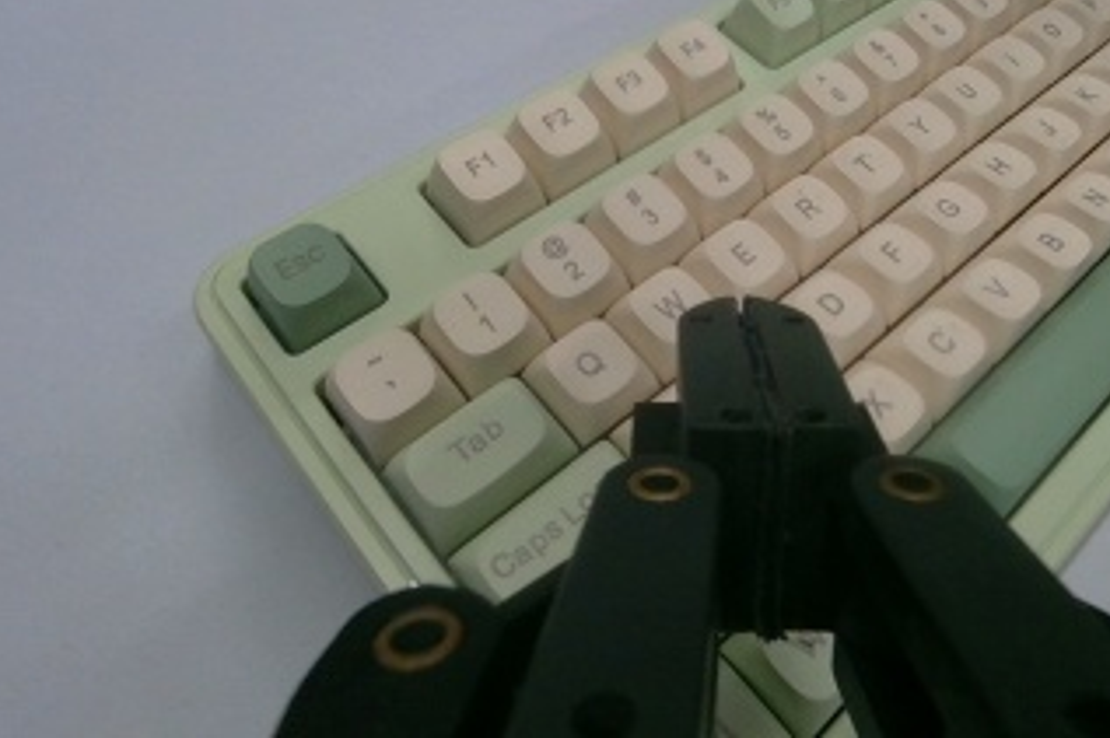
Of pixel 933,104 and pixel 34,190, pixel 933,104 is higher.
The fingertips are 4.8cm off the tabletop.
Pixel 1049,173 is 2.6cm above the tabletop.
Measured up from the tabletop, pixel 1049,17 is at 3.1cm.
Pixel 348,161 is 0.0cm above the tabletop.
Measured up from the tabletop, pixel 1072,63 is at 2.6cm.
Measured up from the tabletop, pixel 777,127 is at 3.4cm.
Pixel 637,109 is 3.7cm above the tabletop.
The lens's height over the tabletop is 14.6cm.
